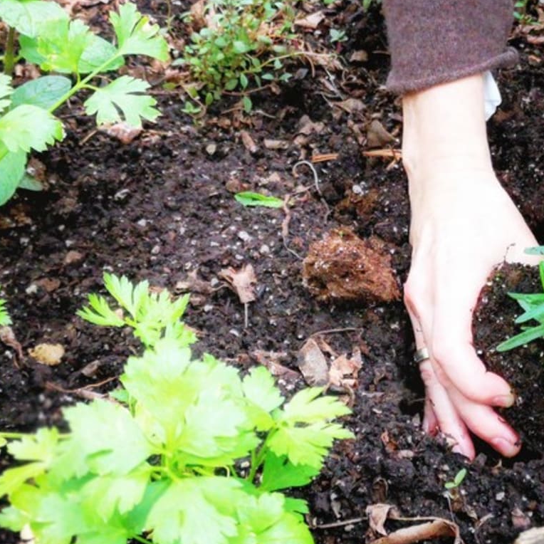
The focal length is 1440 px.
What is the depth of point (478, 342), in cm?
81.2
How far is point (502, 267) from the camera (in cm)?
82.6
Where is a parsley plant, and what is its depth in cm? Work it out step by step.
Location: (174, 465)
Edges: (9, 451), (318, 470)
Apparent span = sqrt((318 - 9)**2 + (470 - 451)**2) = 310 px
Physical span ~ 13.0 cm
Depth = focal length * physical span / apparent span = 1440 * 13.0 / 310 = 60.4 cm
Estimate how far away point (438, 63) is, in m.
0.909
